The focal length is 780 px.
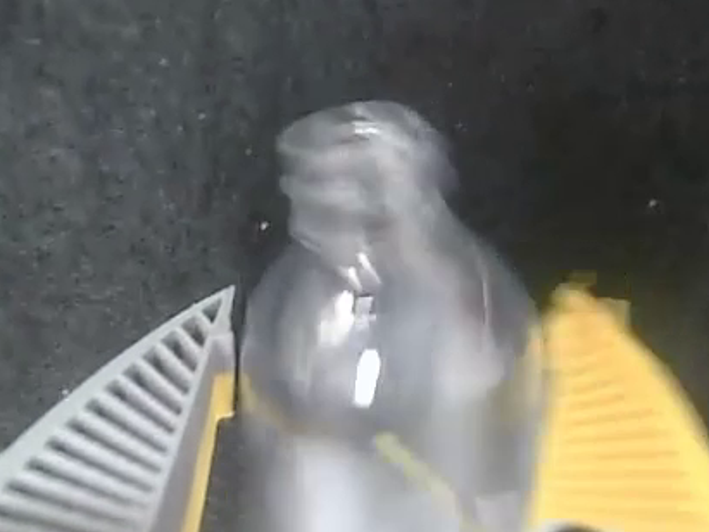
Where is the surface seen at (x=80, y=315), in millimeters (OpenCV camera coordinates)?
(-47, 8, 133)

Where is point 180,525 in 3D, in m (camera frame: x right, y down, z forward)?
(-0.021, 0.031, 0.095)

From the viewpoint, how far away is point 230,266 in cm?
12.9

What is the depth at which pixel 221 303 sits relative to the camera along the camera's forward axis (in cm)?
12.4

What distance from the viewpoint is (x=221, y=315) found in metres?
0.120

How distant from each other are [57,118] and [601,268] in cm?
9.0

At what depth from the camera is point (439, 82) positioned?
4.62 inches

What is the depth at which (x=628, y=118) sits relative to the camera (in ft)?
0.395

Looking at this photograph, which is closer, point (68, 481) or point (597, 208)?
point (68, 481)

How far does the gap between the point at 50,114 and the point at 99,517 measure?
62mm

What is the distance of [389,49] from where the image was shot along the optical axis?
4.53 inches

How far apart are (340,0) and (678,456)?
0.075 meters

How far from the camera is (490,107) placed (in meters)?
0.119

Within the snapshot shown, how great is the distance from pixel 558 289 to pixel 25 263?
89 mm

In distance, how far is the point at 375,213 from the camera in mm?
112

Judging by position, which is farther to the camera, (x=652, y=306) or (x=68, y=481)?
(x=652, y=306)

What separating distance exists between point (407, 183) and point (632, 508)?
50 mm

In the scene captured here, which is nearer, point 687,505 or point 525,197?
point 687,505

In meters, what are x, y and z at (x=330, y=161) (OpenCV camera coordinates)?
(-0.004, -0.015, 0.113)

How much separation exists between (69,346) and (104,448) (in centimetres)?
4.5

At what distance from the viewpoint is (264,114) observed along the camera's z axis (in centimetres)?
11.9
